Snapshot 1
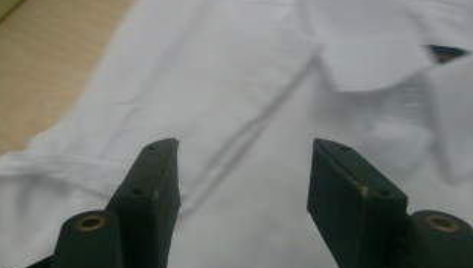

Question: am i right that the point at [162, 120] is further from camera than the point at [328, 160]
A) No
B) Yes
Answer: B

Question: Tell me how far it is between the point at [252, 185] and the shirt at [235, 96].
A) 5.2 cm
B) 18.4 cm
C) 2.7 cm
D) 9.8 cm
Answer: A

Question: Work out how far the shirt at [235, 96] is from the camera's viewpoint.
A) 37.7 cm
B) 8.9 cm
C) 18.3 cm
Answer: C

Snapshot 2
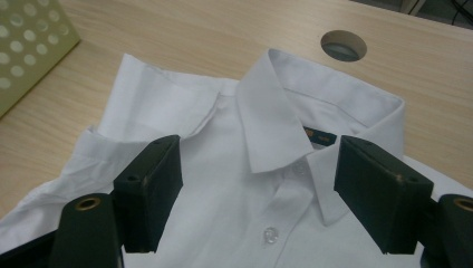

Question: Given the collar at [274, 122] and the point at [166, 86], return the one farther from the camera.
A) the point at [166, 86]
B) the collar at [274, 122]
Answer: A

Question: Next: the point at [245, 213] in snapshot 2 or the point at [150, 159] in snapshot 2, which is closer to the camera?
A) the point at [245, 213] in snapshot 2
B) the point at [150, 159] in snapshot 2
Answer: B

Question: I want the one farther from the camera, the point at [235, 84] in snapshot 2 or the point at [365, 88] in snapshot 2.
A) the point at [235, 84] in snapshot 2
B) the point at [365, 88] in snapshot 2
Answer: A

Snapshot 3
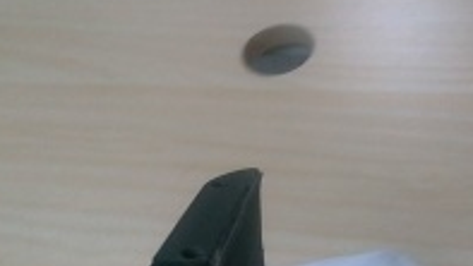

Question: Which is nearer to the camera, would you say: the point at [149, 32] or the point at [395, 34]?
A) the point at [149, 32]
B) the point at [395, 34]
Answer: B

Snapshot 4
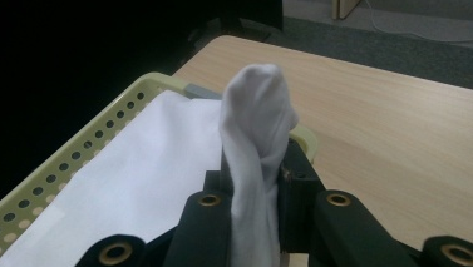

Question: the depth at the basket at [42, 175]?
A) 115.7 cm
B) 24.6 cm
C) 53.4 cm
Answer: B

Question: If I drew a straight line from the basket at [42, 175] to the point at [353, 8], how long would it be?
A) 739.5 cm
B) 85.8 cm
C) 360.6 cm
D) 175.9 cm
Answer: D

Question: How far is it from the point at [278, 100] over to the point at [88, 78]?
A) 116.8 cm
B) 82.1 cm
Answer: A

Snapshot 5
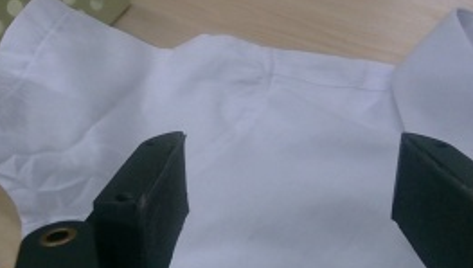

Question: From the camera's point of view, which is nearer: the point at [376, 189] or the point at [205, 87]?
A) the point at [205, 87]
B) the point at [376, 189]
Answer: B

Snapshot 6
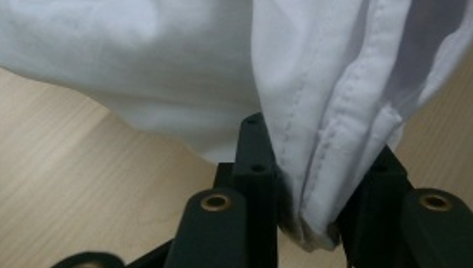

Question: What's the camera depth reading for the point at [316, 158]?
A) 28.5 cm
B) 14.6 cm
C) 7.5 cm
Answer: C

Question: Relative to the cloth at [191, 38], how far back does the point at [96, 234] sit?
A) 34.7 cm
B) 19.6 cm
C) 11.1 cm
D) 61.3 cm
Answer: C

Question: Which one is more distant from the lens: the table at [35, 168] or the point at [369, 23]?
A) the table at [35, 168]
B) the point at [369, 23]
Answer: A

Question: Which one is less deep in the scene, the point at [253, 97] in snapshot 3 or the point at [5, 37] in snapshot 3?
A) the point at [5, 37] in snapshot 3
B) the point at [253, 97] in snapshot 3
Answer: B

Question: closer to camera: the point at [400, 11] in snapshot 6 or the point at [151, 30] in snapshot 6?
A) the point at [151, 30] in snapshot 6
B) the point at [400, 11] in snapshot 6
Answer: B

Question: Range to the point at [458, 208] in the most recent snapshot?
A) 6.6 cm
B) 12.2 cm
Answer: A

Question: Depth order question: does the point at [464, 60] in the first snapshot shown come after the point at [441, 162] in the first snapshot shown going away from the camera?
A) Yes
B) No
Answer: A

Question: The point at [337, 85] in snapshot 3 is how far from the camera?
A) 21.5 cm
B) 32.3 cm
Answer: B

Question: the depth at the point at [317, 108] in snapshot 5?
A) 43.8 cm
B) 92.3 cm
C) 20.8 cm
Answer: C

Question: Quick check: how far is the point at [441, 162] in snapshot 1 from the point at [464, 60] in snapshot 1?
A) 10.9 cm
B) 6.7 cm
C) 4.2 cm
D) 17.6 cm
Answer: B

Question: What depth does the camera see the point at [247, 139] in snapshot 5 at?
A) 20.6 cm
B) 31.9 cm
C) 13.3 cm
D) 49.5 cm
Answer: A

